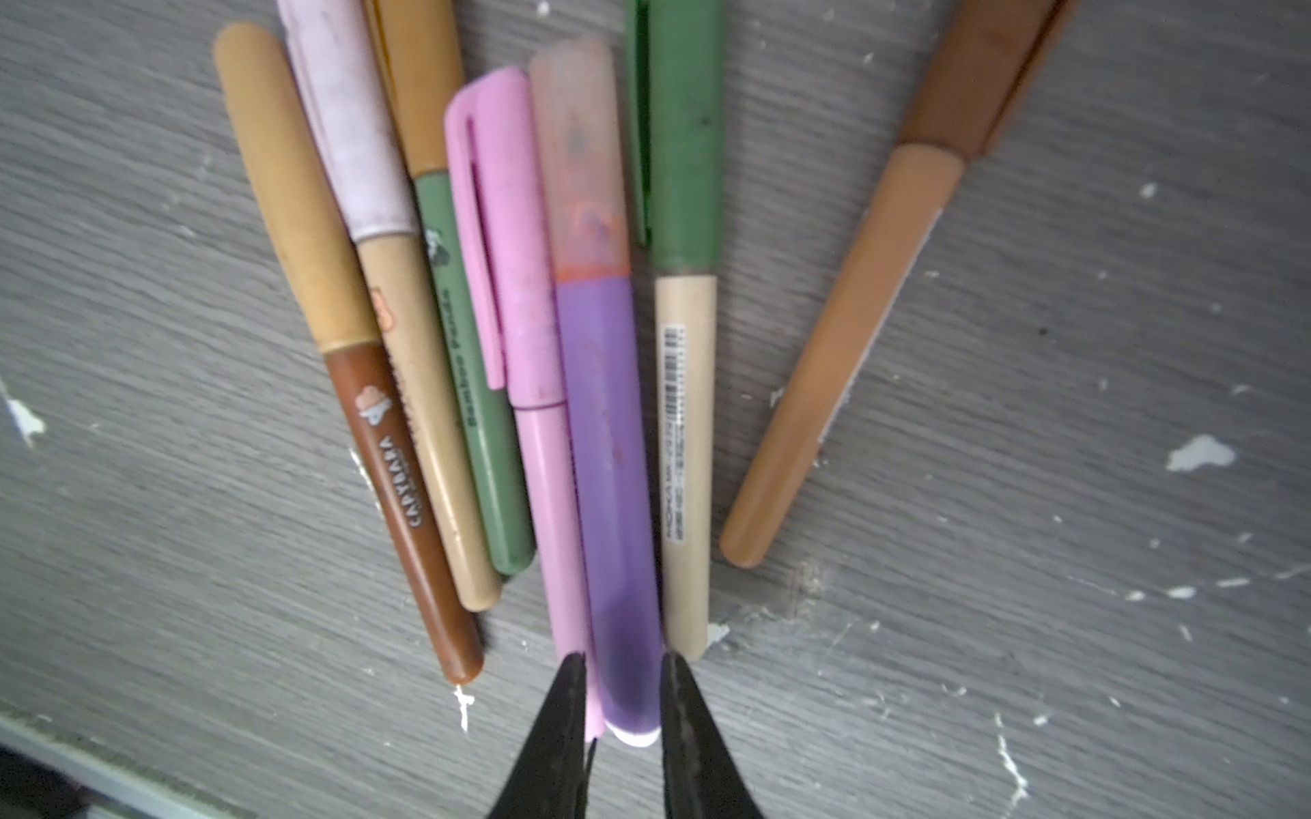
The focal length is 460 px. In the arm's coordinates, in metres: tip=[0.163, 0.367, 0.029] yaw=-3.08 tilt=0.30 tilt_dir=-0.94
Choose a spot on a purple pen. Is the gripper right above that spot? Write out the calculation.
Purple pen: pixel (611, 441)
Spot straight below the gripper: (638, 674)
Error right in the image ~ -0.005 m
Error up in the image ~ 0.046 m
Image right, in the arm's axes = (cos(yaw), sin(yaw)) = (cos(-3.08), sin(-3.08)) = (-0.998, -0.062)
Image up, in the arm's axes = (-sin(yaw), cos(yaw)) = (0.062, -0.998)
Move = error right * image right + error up * image up = -0.005 * (-0.998, -0.062) + 0.046 * (0.062, -0.998) = (0.008, -0.046) m
New position = tip + move = (0.163, 0.367) + (0.008, -0.046) = (0.171, 0.321) m
Length of the move = sqrt(0.008**2 + (-0.046)**2) = 0.047 m
Lined up (within 0.02 m)? 0.047 >= 0.02, so no
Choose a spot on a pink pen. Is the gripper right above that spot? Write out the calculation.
Pink pen: pixel (545, 462)
Spot straight below the gripper: (638, 674)
Error right in the image ~ -0.021 m
Error up in the image ~ 0.040 m
Image right, in the arm's axes = (cos(yaw), sin(yaw)) = (cos(-3.08), sin(-3.08)) = (-0.998, -0.062)
Image up, in the arm's axes = (-sin(yaw), cos(yaw)) = (0.062, -0.998)
Move = error right * image right + error up * image up = -0.021 * (-0.998, -0.062) + 0.040 * (0.062, -0.998) = (0.023, -0.039) m
New position = tip + move = (0.163, 0.367) + (0.023, -0.039) = (0.186, 0.328) m
Length of the move = sqrt(0.023**2 + (-0.039)**2) = 0.045 m
Lined up (within 0.02 m)? 0.045 >= 0.02, so no
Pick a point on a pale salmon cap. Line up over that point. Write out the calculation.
Pale salmon cap: pixel (577, 157)
Spot straight below the gripper: (638, 674)
Error right in the image ~ -0.012 m
Error up in the image ~ 0.094 m
Image right, in the arm's axes = (cos(yaw), sin(yaw)) = (cos(-3.08), sin(-3.08)) = (-0.998, -0.062)
Image up, in the arm's axes = (-sin(yaw), cos(yaw)) = (0.062, -0.998)
Move = error right * image right + error up * image up = -0.012 * (-0.998, -0.062) + 0.094 * (0.062, -0.998) = (0.018, -0.093) m
New position = tip + move = (0.163, 0.367) + (0.018, -0.093) = (0.181, 0.274) m
Length of the move = sqrt(0.018**2 + (-0.093)**2) = 0.095 m
Lined up already (within 0.02 m)? 0.095 >= 0.02, so no
